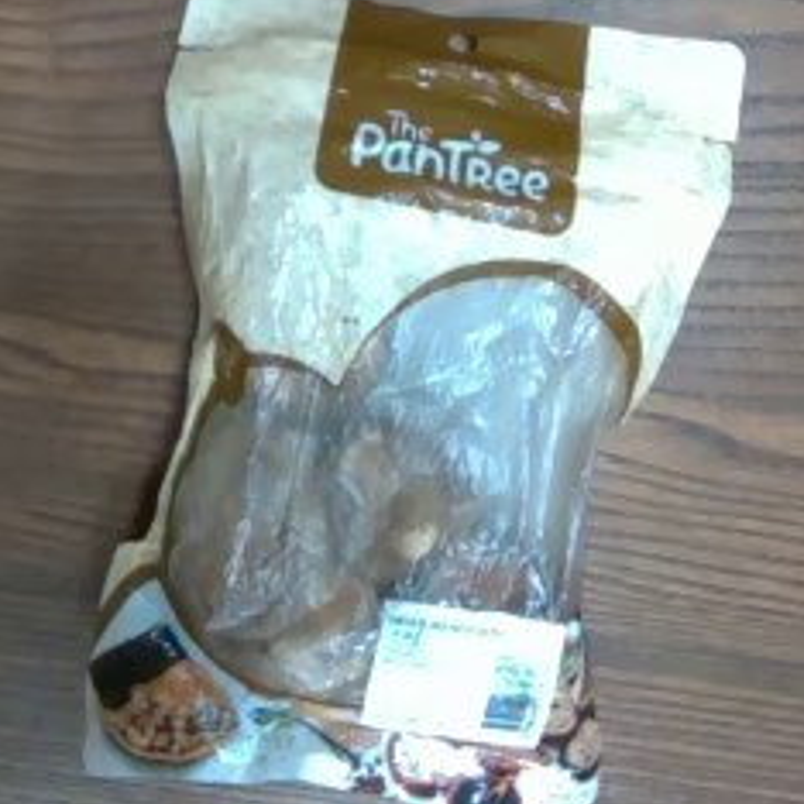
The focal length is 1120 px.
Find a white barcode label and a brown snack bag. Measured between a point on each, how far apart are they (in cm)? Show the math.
White barcode label: at (465, 668), depth ≈ 29.5 cm
Brown snack bag: at (458, 170), depth ≈ 29.7 cm
Difference in the image plane ≈ 13.2 cm
Depth difference = 29.7 - 29.5 = 0.2 cm
Distance = sqrt(difference in the image plane^2 + depth difference^2) = sqrt(13.2^2 + 0.2^2) = 13.2 cm
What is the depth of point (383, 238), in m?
0.29
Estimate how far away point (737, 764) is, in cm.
33.8
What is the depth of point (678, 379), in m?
0.33
